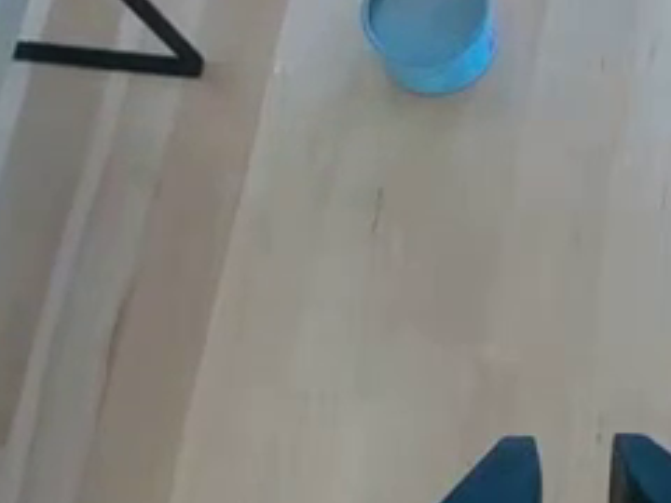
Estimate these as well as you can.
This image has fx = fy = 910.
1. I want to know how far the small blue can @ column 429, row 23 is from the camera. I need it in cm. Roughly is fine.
approximately 46 centimeters
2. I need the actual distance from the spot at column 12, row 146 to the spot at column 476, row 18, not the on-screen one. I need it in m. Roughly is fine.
approximately 0.27 meters
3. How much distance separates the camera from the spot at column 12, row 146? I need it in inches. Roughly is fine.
approximately 21 inches
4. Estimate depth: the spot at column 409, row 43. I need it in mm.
approximately 457 millimeters
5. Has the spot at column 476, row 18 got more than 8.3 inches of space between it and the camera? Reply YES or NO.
YES
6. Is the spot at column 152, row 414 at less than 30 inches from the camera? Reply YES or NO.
YES
